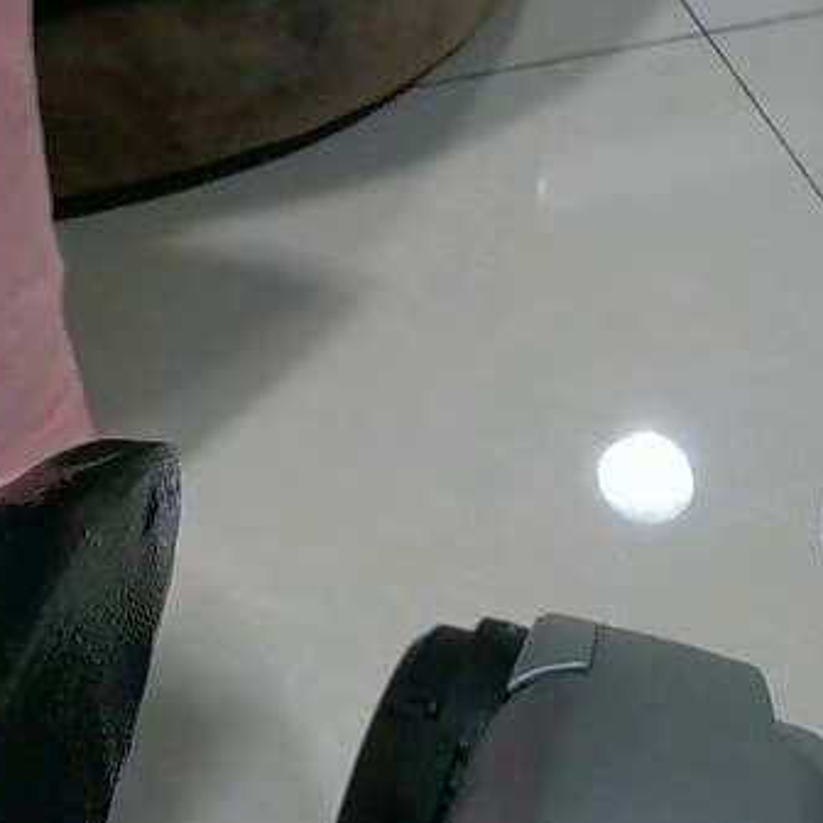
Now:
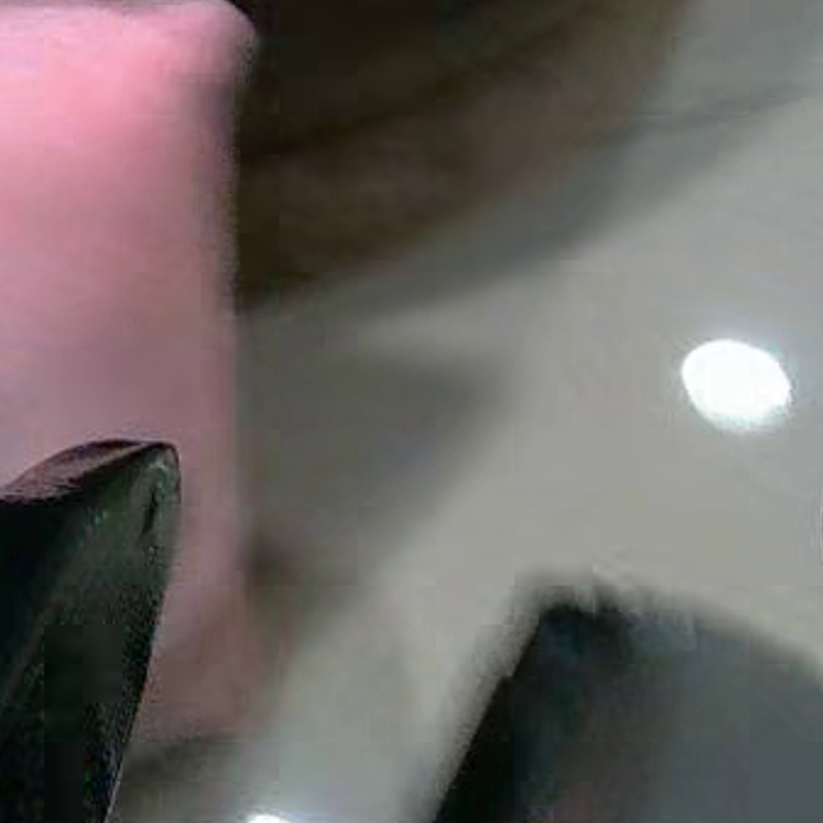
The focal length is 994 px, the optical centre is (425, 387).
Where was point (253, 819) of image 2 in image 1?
hidden
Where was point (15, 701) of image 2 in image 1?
on the gripper
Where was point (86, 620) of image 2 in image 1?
on the gripper
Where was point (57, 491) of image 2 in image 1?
on the gripper
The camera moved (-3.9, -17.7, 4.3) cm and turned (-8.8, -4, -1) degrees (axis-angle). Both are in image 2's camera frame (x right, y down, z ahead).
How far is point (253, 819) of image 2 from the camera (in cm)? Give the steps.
Same point in image 1: hidden, so can't triangulate
Depth: about 48.8 cm
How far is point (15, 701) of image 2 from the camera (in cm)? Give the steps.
Same point in image 1: it moves with the camera, so can't triangulate
Depth: about 6.3 cm
